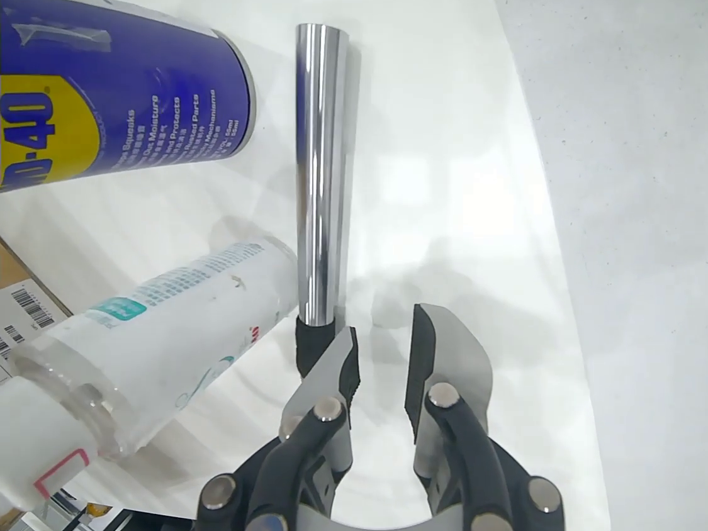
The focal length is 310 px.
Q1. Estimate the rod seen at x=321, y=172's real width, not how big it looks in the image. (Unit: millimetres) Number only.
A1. 17

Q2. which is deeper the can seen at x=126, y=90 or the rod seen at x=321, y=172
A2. rod

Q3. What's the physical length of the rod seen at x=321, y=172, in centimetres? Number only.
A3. 10.8

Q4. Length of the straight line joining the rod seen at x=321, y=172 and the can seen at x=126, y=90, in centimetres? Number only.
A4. 5.6

